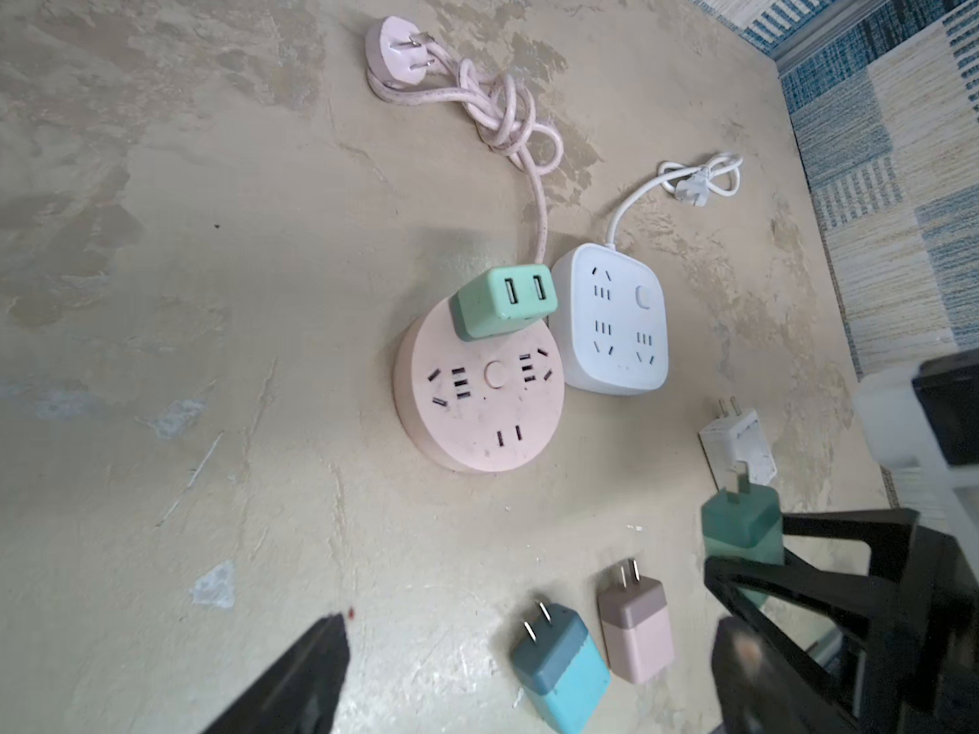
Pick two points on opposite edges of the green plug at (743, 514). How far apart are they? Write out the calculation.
Actual size ≈ 3.9 cm
Opposite edges: (701, 514), (780, 514)
Size in the image = 780 − 701 = 79 px
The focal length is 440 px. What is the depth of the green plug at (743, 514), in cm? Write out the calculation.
Distance = focal length × actual size ÷ size in the image = 440 × 3.9 ÷ 79 = 21.7 cm
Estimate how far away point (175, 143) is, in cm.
21.7
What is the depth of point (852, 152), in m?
0.665
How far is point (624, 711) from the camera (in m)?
0.289
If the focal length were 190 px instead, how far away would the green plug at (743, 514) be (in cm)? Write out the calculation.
Distance = focal length × actual size ÷ size in the image = 190 × 3.9 ÷ 79 = 9.4 cm
